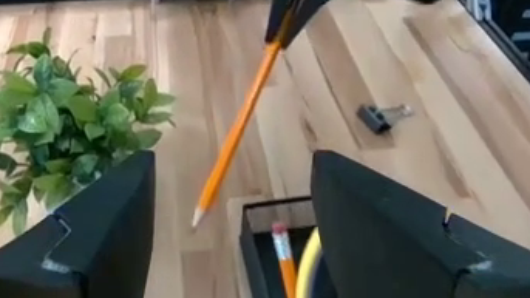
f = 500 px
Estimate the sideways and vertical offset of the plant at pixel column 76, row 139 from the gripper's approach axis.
Left by 0.100 m and down by 0.105 m.

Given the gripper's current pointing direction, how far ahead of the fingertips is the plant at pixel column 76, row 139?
0.235 m.

